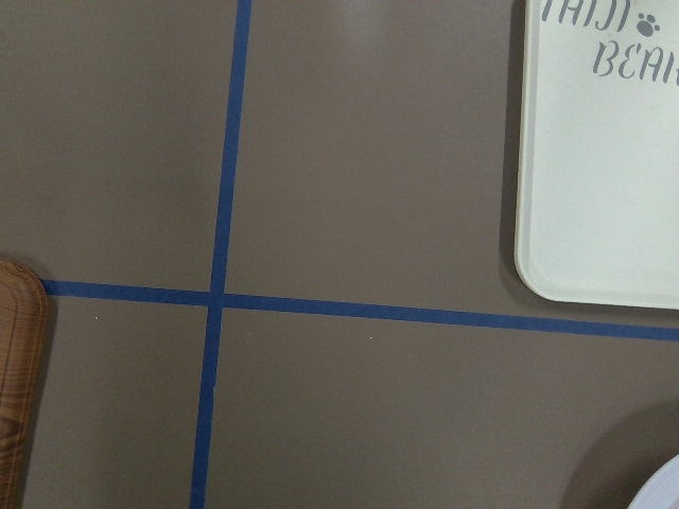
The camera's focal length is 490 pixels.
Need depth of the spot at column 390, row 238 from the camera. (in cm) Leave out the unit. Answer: 36.5
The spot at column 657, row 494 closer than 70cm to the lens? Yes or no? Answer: Yes.
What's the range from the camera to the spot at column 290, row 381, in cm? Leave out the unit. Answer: 35.0
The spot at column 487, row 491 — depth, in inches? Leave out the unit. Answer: 14.3
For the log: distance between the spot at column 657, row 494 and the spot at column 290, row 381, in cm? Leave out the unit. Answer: 27.1
